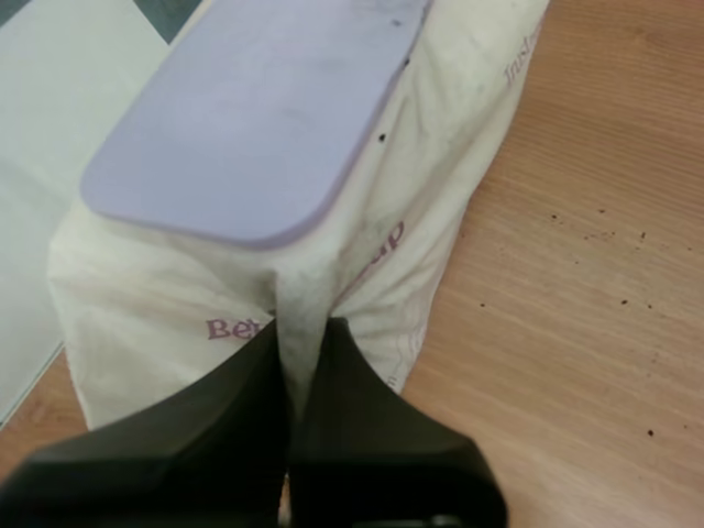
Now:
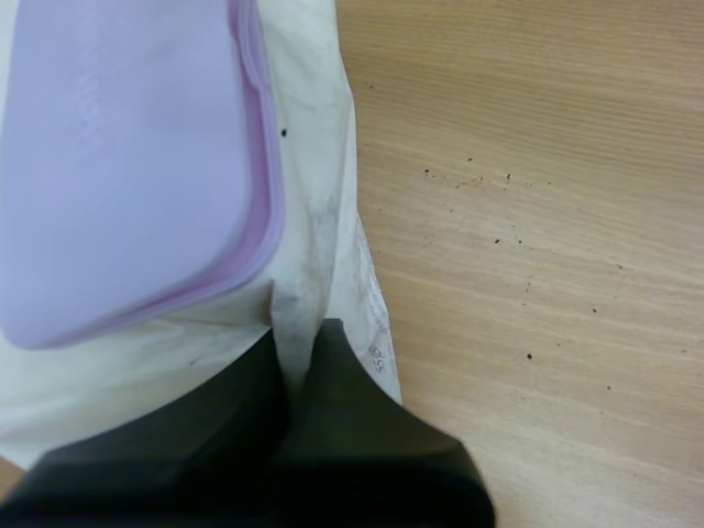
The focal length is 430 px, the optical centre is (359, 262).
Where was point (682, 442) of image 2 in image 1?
out of view
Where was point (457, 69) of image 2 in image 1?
[595, 115]
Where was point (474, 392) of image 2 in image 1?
[584, 459]
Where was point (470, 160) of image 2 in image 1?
[602, 211]
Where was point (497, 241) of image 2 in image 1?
[624, 302]
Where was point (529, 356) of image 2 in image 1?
[650, 433]
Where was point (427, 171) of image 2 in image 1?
[554, 216]
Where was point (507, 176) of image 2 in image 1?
[642, 235]
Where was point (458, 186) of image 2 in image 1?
[586, 237]
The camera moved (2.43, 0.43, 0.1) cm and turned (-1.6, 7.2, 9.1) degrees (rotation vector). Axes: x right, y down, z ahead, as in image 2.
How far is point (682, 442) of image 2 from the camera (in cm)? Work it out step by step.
Same point in image 1: out of view, so can't triangulate
Depth by eye ≈ 13.6 cm
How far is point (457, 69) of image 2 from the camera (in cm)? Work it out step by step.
Same point in image 1: (595, 115)
Lens distortion: small
With the camera's turn undone = (595, 115) rotated by (1.6, -7.2, -9.1) degrees = (506, 80)
Parallax in x = 506 − 457 = 49 px
Pixels from centre = 506 − 359 = 147 px
Depth = (focal length × move right − pixels from centre × move ahead) ÷ parallax = (430 × 2.43 − 147 × 0.1) ÷ 49 = (1044.9 − 14.7) ÷ 49 = 1030.2 ÷ 49 = 21.0 cm
